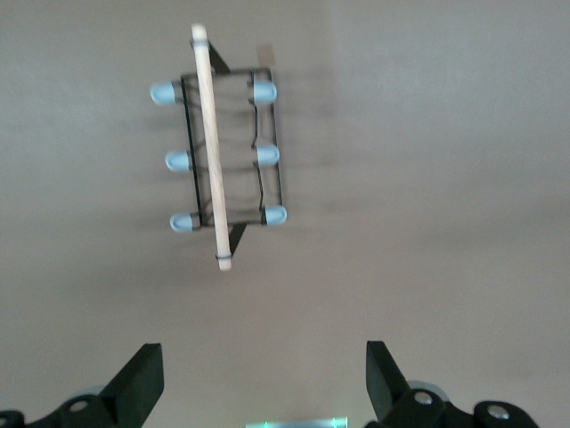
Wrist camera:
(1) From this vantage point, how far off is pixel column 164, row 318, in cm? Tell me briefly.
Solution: Close to 59.6 centimeters.
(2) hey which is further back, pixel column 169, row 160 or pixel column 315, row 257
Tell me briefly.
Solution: Farther: pixel column 315, row 257
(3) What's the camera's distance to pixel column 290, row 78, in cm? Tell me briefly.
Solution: 51.0 centimeters, roughly.
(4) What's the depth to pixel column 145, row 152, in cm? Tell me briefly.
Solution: 53.2 centimeters or so.
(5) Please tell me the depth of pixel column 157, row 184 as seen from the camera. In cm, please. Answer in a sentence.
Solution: That's 54.3 centimeters.
